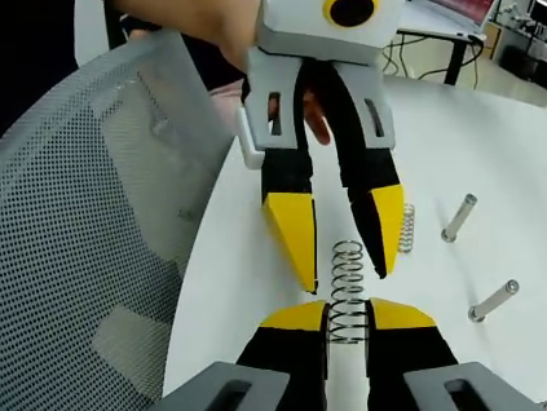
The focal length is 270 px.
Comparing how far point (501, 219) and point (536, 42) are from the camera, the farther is point (536, 42).
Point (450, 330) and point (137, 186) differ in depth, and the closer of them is point (450, 330).
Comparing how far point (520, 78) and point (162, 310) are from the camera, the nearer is point (162, 310).
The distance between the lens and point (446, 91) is 47.2 cm.
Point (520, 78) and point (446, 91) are 484.8 cm apart.
